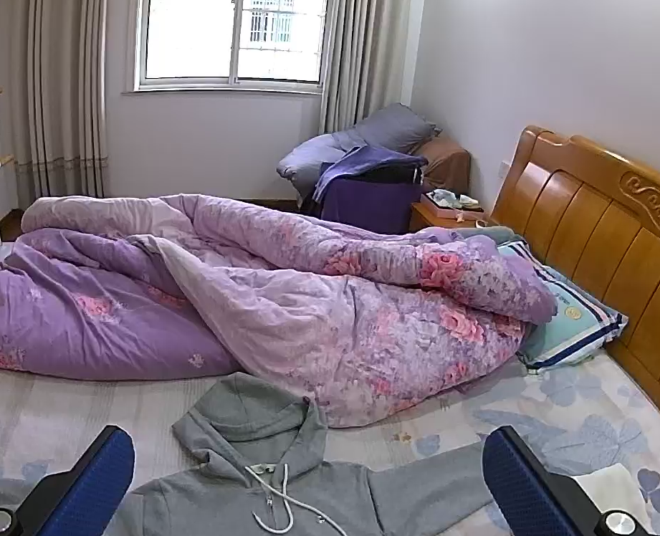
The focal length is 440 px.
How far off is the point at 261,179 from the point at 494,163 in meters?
1.806

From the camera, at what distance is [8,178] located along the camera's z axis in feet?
8.991

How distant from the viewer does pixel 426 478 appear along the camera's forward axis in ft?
2.677

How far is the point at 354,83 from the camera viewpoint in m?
3.123

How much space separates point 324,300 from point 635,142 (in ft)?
4.200

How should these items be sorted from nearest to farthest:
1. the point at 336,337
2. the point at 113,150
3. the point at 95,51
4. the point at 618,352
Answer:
the point at 336,337
the point at 618,352
the point at 95,51
the point at 113,150

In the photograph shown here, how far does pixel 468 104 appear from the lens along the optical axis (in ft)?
8.214

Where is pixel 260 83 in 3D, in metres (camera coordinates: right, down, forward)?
(-0.517, -1.434, 3.177)

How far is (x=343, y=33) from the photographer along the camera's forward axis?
2934 millimetres

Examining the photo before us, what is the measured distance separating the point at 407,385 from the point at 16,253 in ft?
4.033

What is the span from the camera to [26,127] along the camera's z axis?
266.7cm

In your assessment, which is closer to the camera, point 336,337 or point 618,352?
point 336,337

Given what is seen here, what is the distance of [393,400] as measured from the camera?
3.111 feet

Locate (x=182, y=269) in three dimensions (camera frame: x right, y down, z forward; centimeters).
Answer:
(-38.0, -0.1, 109.8)

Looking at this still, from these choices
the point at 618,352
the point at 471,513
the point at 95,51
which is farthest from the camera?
the point at 95,51

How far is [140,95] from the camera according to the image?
2911 millimetres

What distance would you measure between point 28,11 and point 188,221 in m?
2.517

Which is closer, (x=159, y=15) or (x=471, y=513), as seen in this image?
(x=471, y=513)

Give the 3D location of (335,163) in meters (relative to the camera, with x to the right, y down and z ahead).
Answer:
(0.037, -0.618, 2.550)

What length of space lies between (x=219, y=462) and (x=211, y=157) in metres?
2.824

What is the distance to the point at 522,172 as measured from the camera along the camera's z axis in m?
1.859

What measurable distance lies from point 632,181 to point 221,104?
9.065 feet

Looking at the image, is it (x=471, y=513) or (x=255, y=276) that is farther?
(x=255, y=276)
